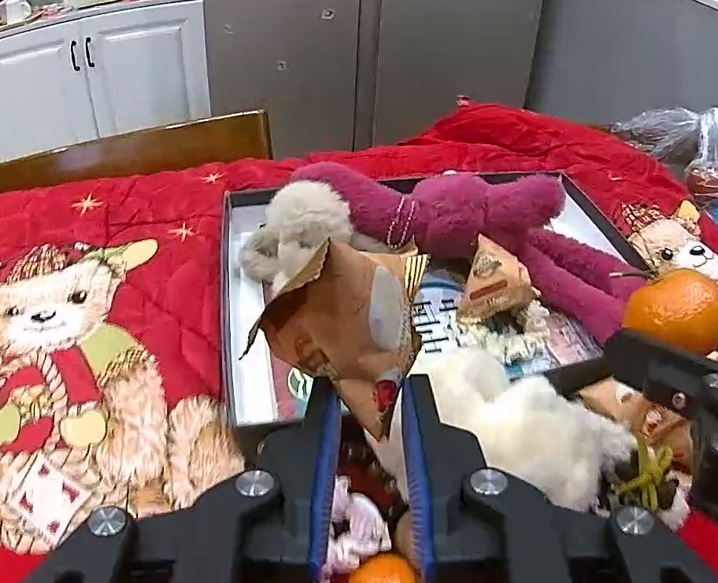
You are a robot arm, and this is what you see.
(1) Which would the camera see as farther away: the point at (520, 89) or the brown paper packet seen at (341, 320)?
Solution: Looks like the point at (520, 89).
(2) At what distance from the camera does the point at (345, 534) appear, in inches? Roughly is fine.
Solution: Close to 8 inches.
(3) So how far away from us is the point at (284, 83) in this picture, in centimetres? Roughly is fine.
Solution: About 117 centimetres from the camera.
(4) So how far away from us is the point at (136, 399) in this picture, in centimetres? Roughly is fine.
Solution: Roughly 27 centimetres.
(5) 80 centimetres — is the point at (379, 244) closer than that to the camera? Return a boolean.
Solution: True
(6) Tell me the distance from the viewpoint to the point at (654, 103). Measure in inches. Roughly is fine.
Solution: 34 inches, roughly.
